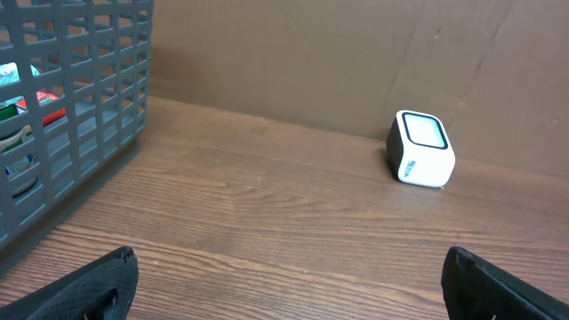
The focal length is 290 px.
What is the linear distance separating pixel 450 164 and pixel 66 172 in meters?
0.514

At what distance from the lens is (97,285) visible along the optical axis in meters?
0.075

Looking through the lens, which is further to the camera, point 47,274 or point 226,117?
point 226,117

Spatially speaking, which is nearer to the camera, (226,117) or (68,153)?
(68,153)

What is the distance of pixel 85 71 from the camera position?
256 millimetres

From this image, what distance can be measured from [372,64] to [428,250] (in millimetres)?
358

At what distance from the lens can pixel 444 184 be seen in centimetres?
48.5

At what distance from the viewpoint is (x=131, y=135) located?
14.96 inches

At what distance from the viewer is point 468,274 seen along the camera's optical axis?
7.8 centimetres

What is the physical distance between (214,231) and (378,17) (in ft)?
1.505

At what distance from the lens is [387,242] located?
0.357 m

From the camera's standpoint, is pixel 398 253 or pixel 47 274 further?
pixel 398 253

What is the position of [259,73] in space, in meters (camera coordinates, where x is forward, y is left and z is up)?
(0.588, 0.053, 0.178)

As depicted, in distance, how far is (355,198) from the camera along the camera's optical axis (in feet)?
1.395

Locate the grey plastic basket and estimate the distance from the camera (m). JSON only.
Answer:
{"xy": [99, 116], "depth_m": 0.289}

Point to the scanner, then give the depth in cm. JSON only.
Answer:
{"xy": [420, 149], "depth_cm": 46.6}

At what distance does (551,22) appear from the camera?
0.494 meters

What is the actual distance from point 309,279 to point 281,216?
9.4cm

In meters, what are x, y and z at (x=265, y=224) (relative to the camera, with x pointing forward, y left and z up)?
(0.348, 0.024, -0.076)
